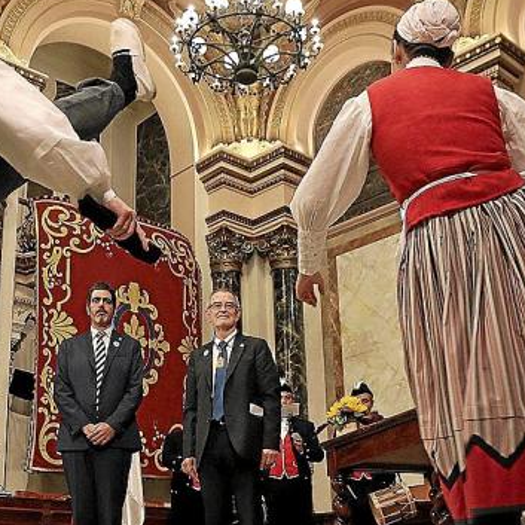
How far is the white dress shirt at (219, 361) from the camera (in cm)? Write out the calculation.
Edges: (236, 330), (212, 390)
Actual size: about 31.4 cm
Apparent size = sqrt((236 - 212)^2 + (390 - 330)^2) = 65 px
Focal length: about 850 px
Distance from the camera = focal length * actual size / apparent size = 850 * 31.4 / 65 = 410.6 cm
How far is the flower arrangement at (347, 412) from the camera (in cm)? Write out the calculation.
Edges: (359, 397), (329, 429)
Actual size: about 30.7 cm
Apparent size = sqrt((359 - 329)^2 + (429 - 397)^2) = 44 px
Distance from the camera = focal length * actual size / apparent size = 850 * 30.7 / 44 = 593.1 cm
